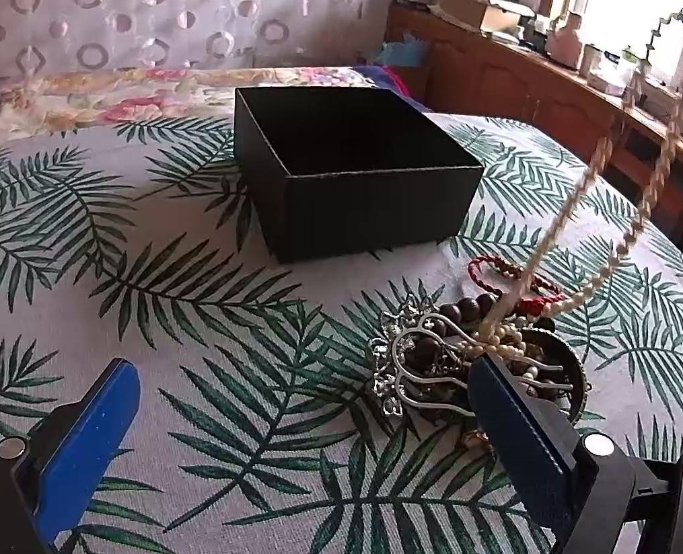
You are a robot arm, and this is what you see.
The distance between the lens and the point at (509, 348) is 7.0 in.
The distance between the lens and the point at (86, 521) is 4.4 in.
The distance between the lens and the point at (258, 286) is 8.4 in.
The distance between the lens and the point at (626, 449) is 6.7 in.
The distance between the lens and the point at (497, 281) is 9.8 in.
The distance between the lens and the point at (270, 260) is 9.0 in.
